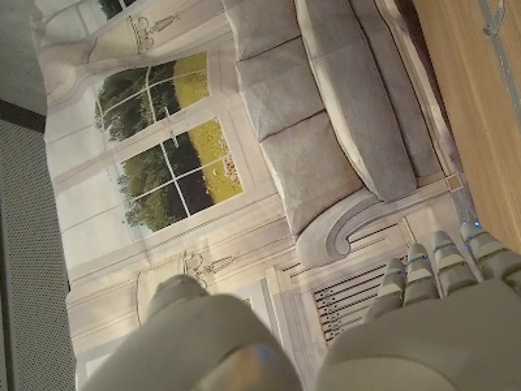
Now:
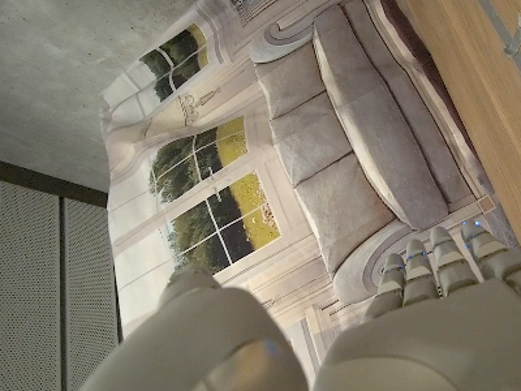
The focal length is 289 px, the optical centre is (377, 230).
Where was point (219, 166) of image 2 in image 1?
[176, 107]
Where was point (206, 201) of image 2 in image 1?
[161, 145]
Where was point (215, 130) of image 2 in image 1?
[173, 65]
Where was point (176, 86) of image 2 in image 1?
[126, 3]
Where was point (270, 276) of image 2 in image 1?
[230, 233]
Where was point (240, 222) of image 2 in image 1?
[199, 172]
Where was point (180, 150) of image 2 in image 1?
[131, 82]
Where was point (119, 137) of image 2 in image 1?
[55, 56]
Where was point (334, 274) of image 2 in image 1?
[297, 237]
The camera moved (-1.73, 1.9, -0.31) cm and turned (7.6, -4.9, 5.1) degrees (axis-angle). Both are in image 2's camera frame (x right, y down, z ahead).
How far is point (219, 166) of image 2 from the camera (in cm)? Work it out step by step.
In image 1: (176, 107)
Lens distortion: small, but non-square pixels can throw off triangulation
Depth ≈ 64.8 cm
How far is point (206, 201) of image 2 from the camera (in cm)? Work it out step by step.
In image 1: (161, 145)
Lens distortion: small, but non-square pixels can throw off triangulation
Depth ≈ 64.0 cm
